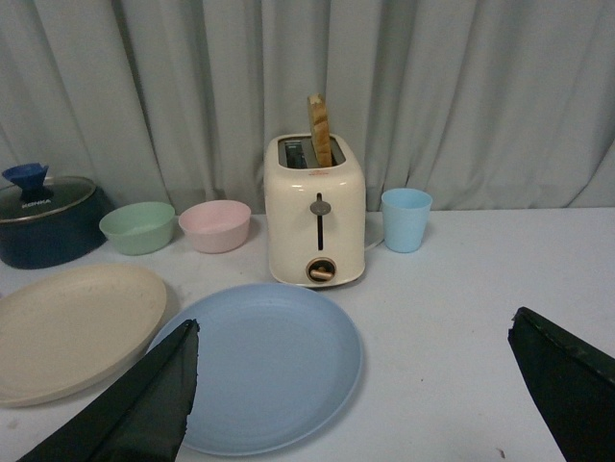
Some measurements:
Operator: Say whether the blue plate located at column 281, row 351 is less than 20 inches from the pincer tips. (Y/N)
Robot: Y.
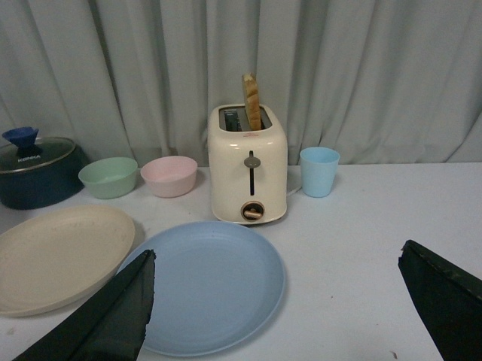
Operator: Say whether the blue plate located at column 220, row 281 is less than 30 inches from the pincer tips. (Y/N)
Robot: Y.
